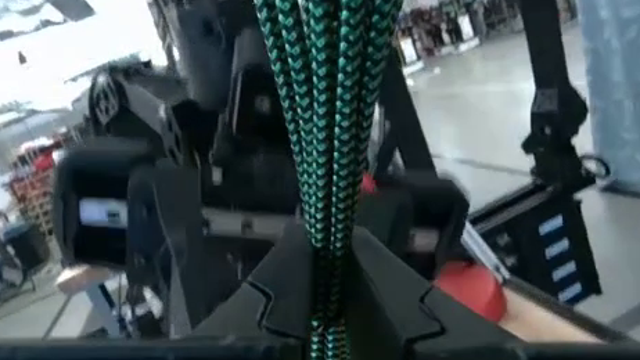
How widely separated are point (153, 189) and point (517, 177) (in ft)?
10.241

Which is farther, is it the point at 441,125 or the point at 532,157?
the point at 441,125

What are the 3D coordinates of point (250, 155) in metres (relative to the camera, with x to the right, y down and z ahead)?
(-0.034, -0.012, 0.217)

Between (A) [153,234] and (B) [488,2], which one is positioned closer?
(A) [153,234]

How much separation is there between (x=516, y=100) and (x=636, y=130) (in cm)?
198.0

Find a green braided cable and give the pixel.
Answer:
(319, 78)

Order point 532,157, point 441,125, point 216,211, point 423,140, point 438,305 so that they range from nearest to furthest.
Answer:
point 438,305 < point 216,211 < point 423,140 < point 532,157 < point 441,125

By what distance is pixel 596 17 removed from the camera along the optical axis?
2.224 m

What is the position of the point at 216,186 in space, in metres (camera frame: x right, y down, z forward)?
(-0.048, 0.003, 0.206)

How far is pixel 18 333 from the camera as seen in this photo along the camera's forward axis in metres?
3.578

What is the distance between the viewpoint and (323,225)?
92mm

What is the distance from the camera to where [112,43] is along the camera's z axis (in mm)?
4693

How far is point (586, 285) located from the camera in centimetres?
78.7

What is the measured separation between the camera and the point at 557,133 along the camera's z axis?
0.744 m

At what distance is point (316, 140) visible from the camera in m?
0.084

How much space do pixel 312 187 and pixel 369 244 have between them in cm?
1.7

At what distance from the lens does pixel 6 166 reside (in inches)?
187.18

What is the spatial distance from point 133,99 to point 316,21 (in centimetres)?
41.8
